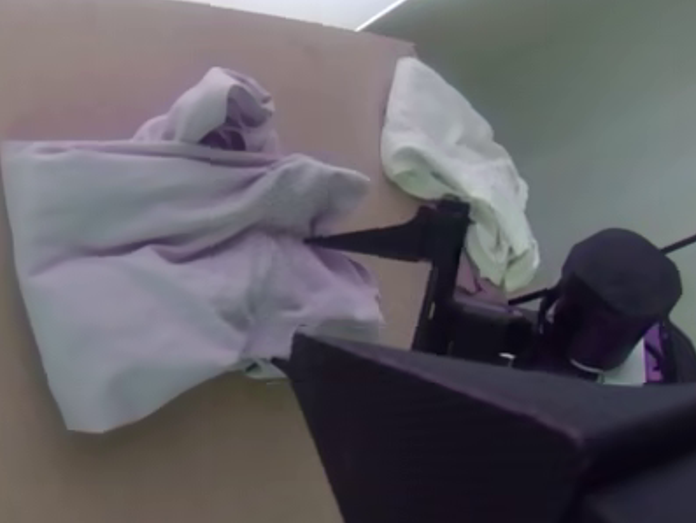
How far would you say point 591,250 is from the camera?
33.3 cm

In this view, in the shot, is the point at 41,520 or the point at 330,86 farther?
the point at 330,86

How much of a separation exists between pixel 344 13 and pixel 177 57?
0.788 metres

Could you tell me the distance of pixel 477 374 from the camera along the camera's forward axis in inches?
3.14

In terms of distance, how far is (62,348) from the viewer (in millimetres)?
313

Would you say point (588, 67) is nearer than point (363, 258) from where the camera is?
No

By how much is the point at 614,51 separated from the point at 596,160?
345mm

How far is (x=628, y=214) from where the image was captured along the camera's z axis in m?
1.849

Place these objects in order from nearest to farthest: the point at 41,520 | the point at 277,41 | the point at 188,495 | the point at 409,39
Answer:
the point at 41,520
the point at 188,495
the point at 277,41
the point at 409,39

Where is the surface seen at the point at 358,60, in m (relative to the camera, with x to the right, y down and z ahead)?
(0.023, -0.253, 0.757)

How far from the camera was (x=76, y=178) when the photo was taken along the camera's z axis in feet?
1.114

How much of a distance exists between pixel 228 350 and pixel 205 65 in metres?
0.276

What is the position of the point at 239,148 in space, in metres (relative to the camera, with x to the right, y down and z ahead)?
(-0.080, -0.084, 0.440)

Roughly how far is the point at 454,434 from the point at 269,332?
1.244 feet

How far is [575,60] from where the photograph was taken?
1.829 meters

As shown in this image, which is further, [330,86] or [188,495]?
[330,86]

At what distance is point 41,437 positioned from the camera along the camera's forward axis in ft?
1.028

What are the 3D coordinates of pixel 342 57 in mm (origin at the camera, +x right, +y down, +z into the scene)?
(3, -249, 727)

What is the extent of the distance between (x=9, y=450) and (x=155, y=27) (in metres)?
0.368

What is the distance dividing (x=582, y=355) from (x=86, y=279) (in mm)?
296

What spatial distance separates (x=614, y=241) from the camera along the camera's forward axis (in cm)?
34.0

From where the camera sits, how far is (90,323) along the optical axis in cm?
32.1

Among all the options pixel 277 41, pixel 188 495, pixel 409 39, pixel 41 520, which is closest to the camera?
pixel 41 520
